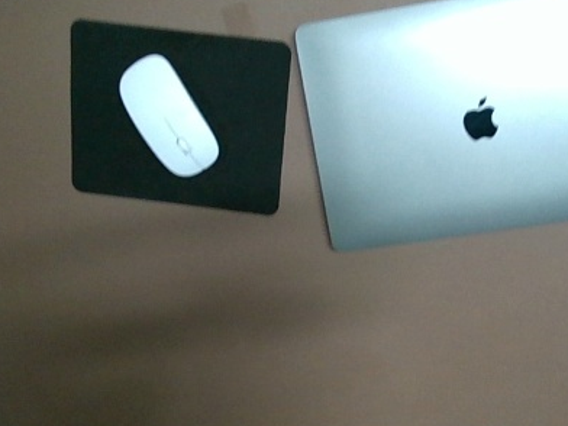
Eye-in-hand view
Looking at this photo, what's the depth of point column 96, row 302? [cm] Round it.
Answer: About 60 cm
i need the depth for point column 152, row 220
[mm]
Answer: About 576 mm
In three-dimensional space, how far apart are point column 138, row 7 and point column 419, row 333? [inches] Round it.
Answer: About 16 in
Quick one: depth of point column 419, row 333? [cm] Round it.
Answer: About 55 cm
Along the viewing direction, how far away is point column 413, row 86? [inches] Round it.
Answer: About 20 in
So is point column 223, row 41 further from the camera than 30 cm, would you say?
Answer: Yes
